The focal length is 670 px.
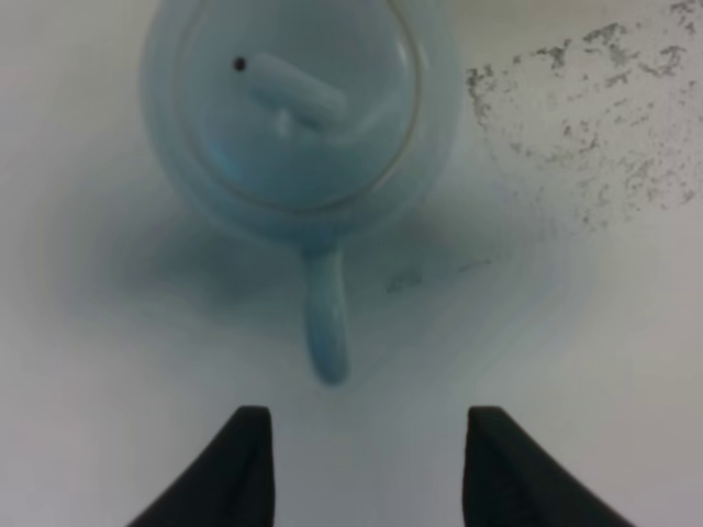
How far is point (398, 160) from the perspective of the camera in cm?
20.6

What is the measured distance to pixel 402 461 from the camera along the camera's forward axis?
0.227 meters

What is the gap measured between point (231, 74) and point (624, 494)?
0.615 ft

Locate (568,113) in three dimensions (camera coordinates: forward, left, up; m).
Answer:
(0.202, -0.065, 0.045)

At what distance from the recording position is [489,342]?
0.218 meters

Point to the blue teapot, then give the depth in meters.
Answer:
(302, 110), 0.197 meters

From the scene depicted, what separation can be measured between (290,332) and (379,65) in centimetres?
8.8

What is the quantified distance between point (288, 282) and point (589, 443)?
0.372 ft

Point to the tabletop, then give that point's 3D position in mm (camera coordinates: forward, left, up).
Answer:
(615, 331), at (216, -85, -22)

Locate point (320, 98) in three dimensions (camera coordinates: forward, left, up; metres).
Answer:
(0.196, 0.009, 0.048)

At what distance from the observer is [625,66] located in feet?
0.653

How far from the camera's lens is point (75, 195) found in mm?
210

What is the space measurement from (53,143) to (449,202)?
12.4cm

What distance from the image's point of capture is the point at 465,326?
217 millimetres

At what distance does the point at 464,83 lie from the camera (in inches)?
7.92

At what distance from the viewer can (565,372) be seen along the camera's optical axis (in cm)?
21.9
